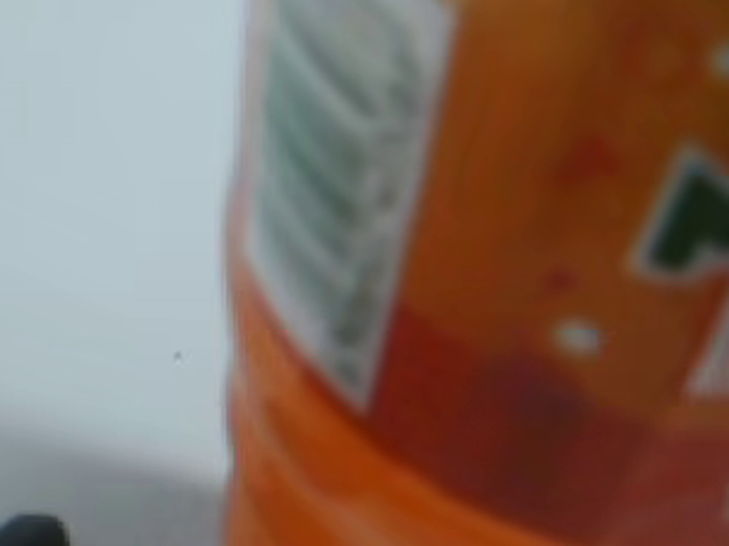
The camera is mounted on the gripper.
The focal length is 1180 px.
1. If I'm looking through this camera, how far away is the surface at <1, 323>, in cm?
Approx. 21.8 centimeters
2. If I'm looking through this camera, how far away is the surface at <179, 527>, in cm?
Approx. 19.7 centimeters
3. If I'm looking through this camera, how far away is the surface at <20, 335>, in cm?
Approx. 21.7 centimeters
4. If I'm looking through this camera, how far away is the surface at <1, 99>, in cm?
Approx. 25.4 centimeters
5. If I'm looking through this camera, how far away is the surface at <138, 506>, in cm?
Approx. 19.8 centimeters
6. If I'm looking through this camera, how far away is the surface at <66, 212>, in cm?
Approx. 23.7 centimeters
